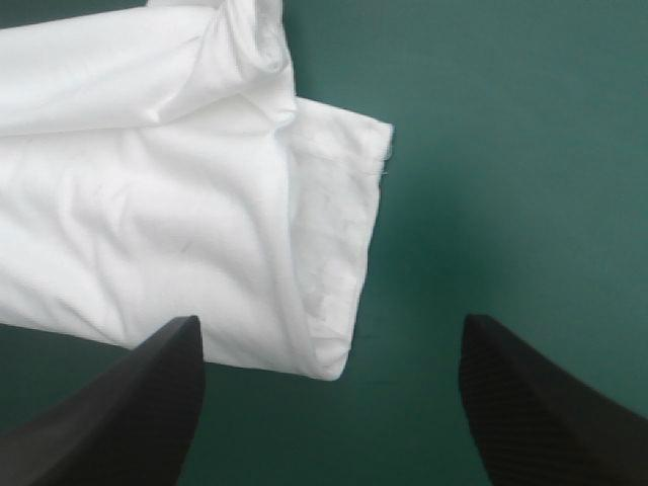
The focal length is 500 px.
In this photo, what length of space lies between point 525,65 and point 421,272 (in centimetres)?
10.1

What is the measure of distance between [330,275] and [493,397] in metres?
0.138

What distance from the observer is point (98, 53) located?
232mm

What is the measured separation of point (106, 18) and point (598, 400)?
242 millimetres

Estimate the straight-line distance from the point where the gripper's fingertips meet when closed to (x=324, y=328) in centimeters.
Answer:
11.5

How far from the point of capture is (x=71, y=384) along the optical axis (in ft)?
0.875

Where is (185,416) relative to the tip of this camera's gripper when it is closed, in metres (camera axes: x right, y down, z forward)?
(-0.031, 0.010, -0.014)

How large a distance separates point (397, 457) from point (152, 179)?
172 mm

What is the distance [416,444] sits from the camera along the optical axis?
23.4 centimetres

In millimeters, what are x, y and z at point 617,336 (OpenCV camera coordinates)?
(125, 50, 215)

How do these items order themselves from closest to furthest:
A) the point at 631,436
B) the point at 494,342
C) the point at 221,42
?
the point at 631,436, the point at 494,342, the point at 221,42

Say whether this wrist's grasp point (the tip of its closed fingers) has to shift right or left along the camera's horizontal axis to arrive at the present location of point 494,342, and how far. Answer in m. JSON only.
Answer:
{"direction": "right", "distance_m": 0.033}

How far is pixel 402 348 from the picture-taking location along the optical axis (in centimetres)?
23.3

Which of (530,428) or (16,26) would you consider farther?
(16,26)

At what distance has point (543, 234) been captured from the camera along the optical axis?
0.218m

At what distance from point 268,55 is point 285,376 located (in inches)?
5.86

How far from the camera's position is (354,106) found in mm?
231

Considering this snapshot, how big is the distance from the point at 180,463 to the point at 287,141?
0.494 ft

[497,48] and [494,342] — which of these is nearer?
[494,342]

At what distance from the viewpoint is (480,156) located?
8.73 inches

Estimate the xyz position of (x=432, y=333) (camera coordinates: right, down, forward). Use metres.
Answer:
(0.050, 0.052, 0.230)

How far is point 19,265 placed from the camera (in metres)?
0.245

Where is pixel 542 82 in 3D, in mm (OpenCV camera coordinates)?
(94, -59, 216)

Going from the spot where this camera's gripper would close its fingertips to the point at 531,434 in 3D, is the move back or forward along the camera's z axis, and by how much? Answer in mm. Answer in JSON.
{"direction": "back", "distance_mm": 37}

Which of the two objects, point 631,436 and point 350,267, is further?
point 350,267

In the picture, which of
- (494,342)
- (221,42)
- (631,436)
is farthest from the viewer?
(221,42)

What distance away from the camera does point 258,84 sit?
20.9 cm
